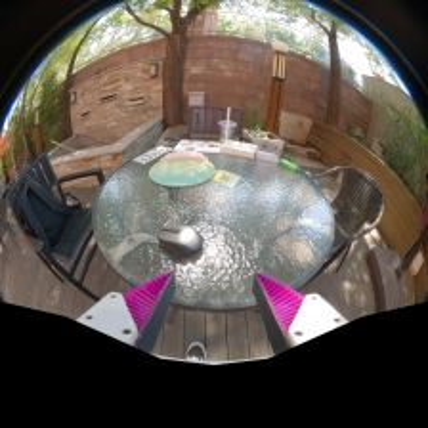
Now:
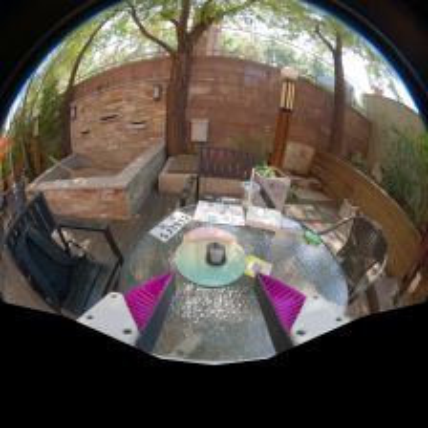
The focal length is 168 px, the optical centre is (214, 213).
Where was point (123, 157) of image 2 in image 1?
[122, 132]
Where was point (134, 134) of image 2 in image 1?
[133, 110]
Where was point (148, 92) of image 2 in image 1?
[145, 71]
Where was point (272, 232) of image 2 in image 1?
[245, 157]
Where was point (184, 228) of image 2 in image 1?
[163, 155]
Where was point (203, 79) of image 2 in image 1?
[199, 56]
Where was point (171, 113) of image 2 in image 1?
[167, 88]
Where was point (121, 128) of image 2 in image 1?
[120, 106]
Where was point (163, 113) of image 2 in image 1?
[160, 88]
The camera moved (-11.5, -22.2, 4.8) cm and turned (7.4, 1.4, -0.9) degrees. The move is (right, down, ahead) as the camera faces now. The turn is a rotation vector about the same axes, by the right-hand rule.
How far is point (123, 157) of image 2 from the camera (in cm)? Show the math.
In image 1: (122, 132)
Lens distortion: too large to triangulate
Depth by eye ~ 311.0 cm
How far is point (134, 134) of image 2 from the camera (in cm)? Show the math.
In image 1: (133, 110)
Lens distortion: too large to triangulate
Depth by eye ~ 286.5 cm
